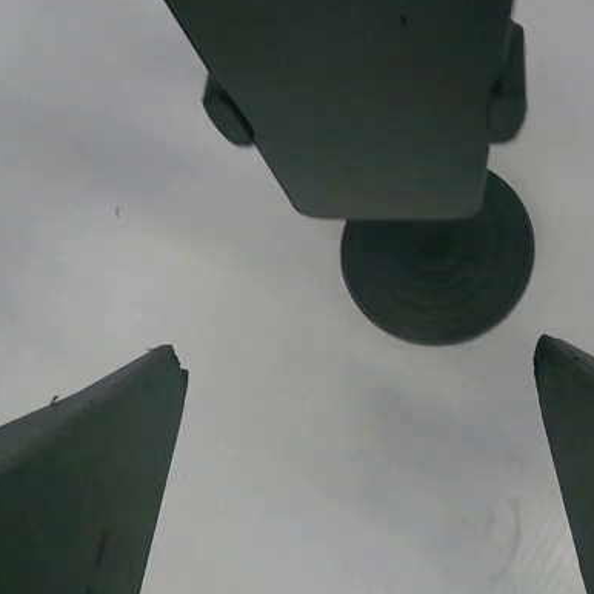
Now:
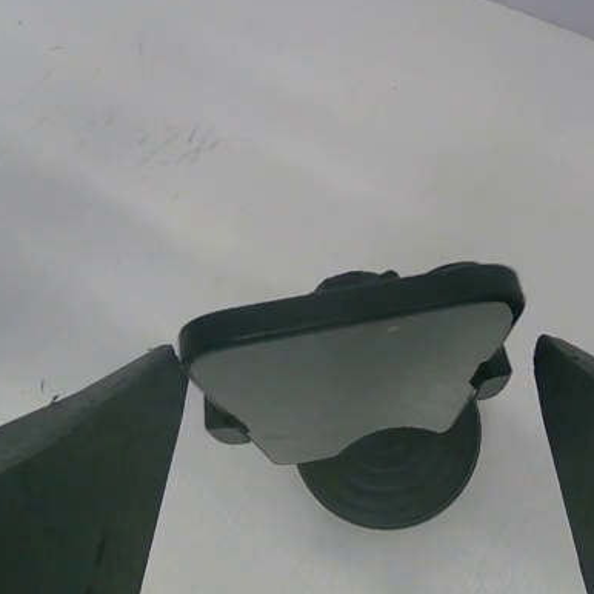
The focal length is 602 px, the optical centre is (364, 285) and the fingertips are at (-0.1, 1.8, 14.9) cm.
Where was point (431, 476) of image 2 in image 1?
[479, 292]
